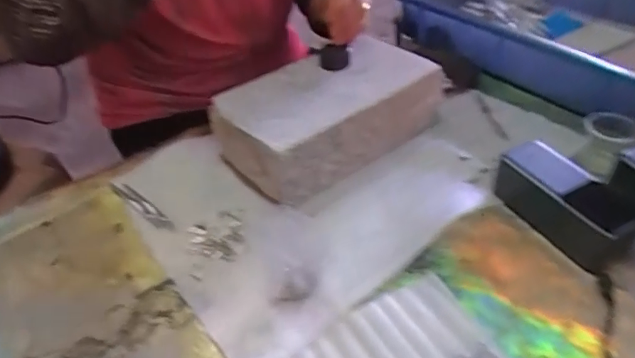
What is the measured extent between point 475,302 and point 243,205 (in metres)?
0.251

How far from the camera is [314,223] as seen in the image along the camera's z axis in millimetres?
464

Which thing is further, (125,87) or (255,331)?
(125,87)

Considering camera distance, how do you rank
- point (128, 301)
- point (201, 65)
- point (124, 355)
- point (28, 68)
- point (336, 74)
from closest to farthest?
point (124, 355)
point (128, 301)
point (336, 74)
point (201, 65)
point (28, 68)

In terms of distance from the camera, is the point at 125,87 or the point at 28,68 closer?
the point at 125,87

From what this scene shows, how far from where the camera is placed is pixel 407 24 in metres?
0.868

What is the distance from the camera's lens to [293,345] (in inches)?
14.67

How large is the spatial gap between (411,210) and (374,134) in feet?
0.350

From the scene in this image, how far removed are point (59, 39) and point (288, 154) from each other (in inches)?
13.85

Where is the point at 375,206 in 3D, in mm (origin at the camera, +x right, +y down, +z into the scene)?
(58, 28, 472)

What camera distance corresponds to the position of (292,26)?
2.819 feet

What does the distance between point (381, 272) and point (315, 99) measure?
20.3 centimetres

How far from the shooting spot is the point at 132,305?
1.380 ft

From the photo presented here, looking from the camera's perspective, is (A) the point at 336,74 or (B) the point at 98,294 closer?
(B) the point at 98,294

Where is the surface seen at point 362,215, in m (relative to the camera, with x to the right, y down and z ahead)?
(0.044, 0.036, 0.462)

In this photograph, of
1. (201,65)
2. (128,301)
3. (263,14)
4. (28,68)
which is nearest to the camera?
(128,301)

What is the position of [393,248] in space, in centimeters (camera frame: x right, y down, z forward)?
(7.2, 6.5, 44.1)

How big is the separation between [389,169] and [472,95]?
201mm

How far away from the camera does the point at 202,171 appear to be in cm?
54.9

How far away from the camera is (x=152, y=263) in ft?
1.468

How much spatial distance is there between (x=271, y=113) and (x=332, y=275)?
0.183m

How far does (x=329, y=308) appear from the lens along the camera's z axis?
0.396 meters

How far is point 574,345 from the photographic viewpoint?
0.361 metres
